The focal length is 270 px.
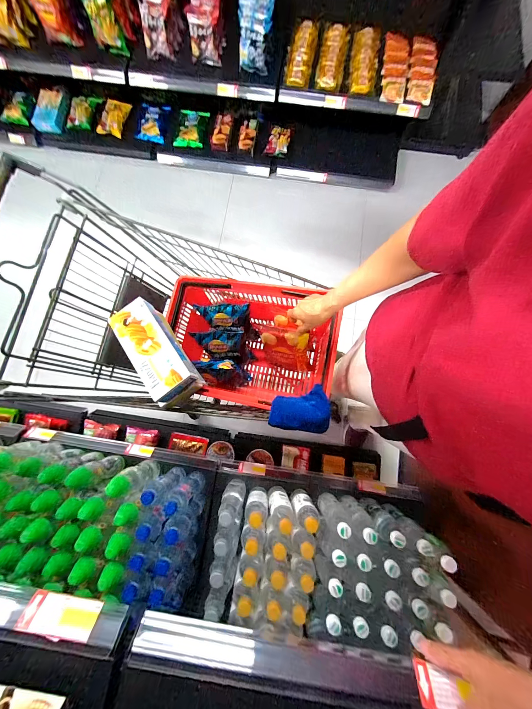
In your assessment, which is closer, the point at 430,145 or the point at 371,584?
the point at 371,584

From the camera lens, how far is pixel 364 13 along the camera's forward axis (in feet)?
4.460

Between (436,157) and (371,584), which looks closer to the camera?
(371,584)

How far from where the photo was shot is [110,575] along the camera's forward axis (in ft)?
2.166

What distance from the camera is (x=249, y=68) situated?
111.1cm

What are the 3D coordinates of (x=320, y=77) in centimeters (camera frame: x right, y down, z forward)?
(22.9, -116.7, 111.5)

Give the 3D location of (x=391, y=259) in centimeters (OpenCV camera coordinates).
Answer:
(20.1, -15.3, 42.7)

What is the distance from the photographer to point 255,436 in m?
1.250

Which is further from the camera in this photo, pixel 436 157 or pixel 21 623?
pixel 436 157

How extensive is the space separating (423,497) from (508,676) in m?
0.664

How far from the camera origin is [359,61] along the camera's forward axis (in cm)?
111.8

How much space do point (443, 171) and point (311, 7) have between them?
1095 mm

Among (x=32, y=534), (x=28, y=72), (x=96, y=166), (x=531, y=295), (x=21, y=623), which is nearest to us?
(x=531, y=295)

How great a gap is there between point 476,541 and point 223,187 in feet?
6.391

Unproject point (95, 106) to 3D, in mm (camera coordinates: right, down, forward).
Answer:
(-848, -1234, 1317)

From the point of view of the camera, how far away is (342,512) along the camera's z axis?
787mm

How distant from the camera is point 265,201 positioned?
5.044 ft

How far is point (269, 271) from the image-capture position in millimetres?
738

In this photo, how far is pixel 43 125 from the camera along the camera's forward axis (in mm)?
1303

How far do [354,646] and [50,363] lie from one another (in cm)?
95.7

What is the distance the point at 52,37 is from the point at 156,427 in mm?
1656

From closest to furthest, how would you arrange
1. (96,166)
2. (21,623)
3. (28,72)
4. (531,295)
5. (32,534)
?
(531,295) < (21,623) < (32,534) < (28,72) < (96,166)

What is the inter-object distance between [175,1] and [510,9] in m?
1.627
